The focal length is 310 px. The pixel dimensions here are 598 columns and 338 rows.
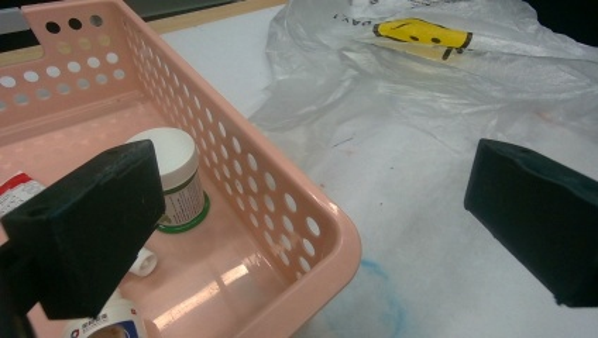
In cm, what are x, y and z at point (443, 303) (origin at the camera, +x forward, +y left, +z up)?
(17.4, -8.2, -7.7)

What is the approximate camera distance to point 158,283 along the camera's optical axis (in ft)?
0.565

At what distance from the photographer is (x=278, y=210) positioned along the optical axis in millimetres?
146

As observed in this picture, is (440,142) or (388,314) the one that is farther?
(440,142)

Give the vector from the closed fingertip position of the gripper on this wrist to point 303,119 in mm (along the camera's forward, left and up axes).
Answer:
(175, 1, 42)

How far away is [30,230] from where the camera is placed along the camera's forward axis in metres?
0.049

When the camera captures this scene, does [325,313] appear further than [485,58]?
No

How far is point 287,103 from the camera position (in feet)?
0.974

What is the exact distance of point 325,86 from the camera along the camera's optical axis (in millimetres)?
319

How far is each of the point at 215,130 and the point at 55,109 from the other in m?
0.189

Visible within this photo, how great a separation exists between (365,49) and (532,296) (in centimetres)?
30.4

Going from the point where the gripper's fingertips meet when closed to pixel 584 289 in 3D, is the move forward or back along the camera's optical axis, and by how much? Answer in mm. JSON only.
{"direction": "back", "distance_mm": 51}

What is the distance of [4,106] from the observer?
241mm

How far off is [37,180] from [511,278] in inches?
12.79

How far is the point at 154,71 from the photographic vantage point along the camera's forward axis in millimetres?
227

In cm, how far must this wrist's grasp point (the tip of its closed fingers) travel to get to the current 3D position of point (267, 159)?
3.2

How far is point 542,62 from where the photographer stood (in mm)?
380

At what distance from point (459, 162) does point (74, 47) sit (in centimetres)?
33.0

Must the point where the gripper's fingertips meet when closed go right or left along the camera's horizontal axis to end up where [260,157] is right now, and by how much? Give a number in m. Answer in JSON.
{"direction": "left", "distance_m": 0.022}

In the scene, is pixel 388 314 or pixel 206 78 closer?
pixel 388 314

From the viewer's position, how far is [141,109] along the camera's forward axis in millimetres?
278

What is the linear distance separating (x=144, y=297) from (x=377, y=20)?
42.6cm

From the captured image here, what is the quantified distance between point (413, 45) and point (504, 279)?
0.308 meters

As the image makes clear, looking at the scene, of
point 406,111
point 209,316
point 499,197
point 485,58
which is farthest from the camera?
point 485,58

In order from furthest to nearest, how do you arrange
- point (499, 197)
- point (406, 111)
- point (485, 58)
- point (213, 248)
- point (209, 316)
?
point (485, 58) → point (406, 111) → point (213, 248) → point (209, 316) → point (499, 197)

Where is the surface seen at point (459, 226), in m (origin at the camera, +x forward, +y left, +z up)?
(0.210, -0.110, -0.039)

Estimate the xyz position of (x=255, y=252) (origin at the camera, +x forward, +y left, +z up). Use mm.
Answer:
(187, 27, -51)
